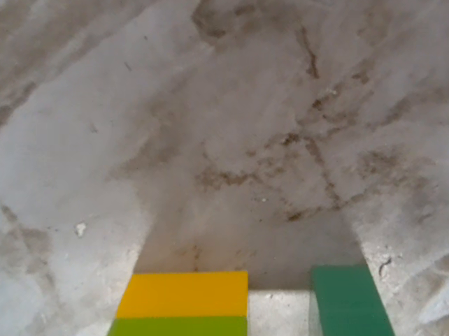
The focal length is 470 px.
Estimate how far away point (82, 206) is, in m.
0.120
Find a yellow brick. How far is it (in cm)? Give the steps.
Position in the image: (201, 293)
Opposite edges: (123, 296), (247, 293)
Span in pixels = sqrt((247 - 123)^2 + (296 - 293)^2) = 124 px
True span: about 3.0 cm
Depth = focal length * true span / span in pixels = 470 * 3.0 / 124 = 11.4 cm
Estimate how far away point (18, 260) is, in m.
0.126
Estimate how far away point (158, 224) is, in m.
0.122
